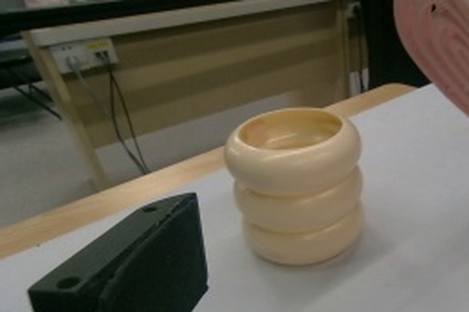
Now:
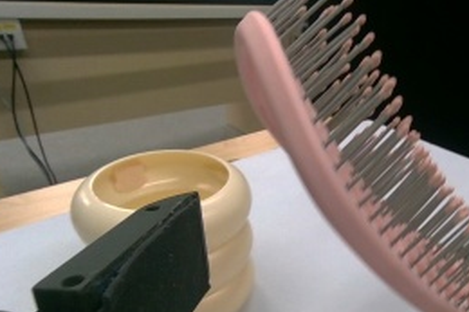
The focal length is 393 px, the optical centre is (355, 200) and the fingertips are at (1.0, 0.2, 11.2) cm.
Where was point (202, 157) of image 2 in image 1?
[317, 113]
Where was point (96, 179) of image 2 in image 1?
[239, 134]
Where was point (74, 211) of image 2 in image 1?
[228, 162]
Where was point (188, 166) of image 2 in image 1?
[303, 123]
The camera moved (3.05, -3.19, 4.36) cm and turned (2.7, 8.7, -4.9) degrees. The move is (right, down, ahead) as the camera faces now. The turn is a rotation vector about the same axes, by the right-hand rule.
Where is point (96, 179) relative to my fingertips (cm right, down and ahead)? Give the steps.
In image 1: (239, 134)
Lens distortion: small
With the camera's turn undone = (239, 134) rotated by (-2.7, -8.7, 4.9) degrees = (178, 137)
Disparity in x = 178 − 96 = 82 px
Pixels from centre = 178 − 355 = -177 px
Depth = (focal length × move right − pixels from centre × move ahead) / disparity = (393 × 3.05 − (-177) × 4.36) / 82 = (1198.65 − (-771.72)) / 82 = 1970.37 / 82 = 24.0 cm
Right of the camera ≈ -16.0 cm
Down from the camera ≈ -1.3 cm
Offset = (right, down, depth) − fingertips = (-16.0, -1.3, 24.0) − (1.0, 0.2, 11.2) = (-17.0, -1.5, 12.8) cm
Between the fingers? no
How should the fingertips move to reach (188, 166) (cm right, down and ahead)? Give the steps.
In image 1: (303, 123)
Lens distortion: small
With the camera's turn undone = (303, 123) rotated by (-2.7, -8.7, 4.9) degrees = (248, 133)
Disparity in x = 248 − 188 = 60 px
Pixels from centre = 248 − 355 = -107 px
Depth = (focal length × move right − pixels from centre × move ahead) / disparity = (393 × 3.05 − (-107) × 4.36) / 60 = (1198.65 − (-466.52)) / 60 = 1665.17 / 60 = 27.8 cm
Right of the camera = (x − centre x) × depth / focal length = (188 − 355) × 27.8 / 393 = -11.8 cm
Down from the camera = (y − centre y) × depth / focal length = (166 − 200) × 27.8 / 393 = -2.4 cm
Offset = (right, down, depth) − fingertips = (-11.8, -2.4, 27.8) − (1.0, 0.2, 11.2) = (-12.8, -2.6, 16.6) cm
Between the fingers? no
